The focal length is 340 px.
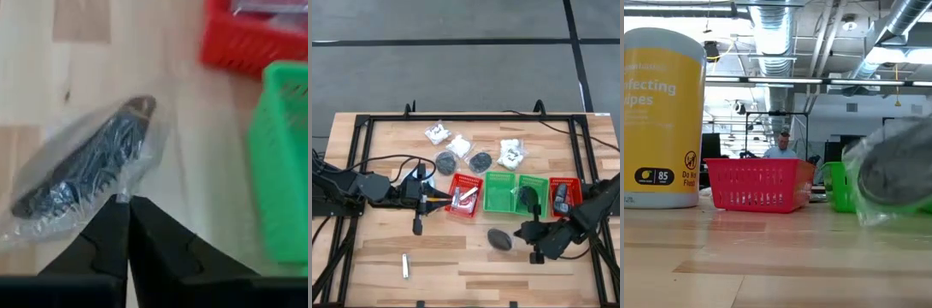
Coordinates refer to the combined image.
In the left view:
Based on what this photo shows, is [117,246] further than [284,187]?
No

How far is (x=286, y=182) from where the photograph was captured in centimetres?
17.9

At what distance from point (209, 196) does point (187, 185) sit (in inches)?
0.63

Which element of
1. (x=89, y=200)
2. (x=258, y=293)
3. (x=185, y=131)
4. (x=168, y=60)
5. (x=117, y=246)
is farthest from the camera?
(x=168, y=60)

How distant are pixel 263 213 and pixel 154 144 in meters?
0.08

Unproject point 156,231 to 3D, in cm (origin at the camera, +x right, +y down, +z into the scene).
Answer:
(0.0, 1.8, 7.9)

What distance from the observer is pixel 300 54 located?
0.23m

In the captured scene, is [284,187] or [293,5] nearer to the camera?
[284,187]

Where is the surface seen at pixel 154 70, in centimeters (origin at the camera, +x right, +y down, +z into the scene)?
(-0.1, -6.4, 25.7)

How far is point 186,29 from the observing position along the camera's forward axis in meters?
0.28

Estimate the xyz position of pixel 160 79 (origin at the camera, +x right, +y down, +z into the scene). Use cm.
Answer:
(0.4, -5.6, 25.5)

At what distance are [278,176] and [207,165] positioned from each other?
5.3 cm

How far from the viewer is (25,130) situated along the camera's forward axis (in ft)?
0.70

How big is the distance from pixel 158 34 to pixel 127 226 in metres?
0.22

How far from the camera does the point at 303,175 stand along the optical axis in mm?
245

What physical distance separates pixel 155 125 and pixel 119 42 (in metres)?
0.08

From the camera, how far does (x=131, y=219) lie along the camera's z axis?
8.8cm

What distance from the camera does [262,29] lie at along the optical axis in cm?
21.7

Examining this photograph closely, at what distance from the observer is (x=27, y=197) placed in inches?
7.35

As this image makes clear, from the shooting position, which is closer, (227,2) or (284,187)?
(284,187)

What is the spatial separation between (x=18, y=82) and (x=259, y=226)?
0.615ft

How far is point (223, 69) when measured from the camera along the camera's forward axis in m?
0.27

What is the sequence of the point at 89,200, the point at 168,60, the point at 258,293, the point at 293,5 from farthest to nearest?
1. the point at 293,5
2. the point at 168,60
3. the point at 89,200
4. the point at 258,293
